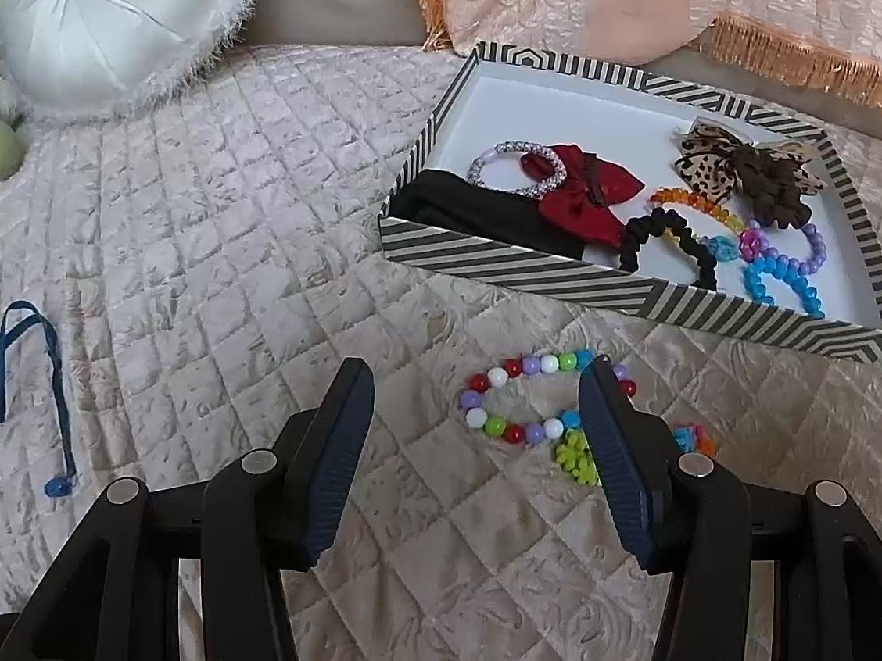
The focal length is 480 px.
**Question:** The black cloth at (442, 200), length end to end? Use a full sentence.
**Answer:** Along its longest axis, the black cloth at (442, 200) measures 8.5 cm.

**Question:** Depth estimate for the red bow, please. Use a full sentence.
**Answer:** Relative to the camera, the red bow sits at a depth of 28.5 cm.

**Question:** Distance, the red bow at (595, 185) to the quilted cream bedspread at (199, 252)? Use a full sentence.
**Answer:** The red bow at (595, 185) and the quilted cream bedspread at (199, 252) are 25.2 cm apart.

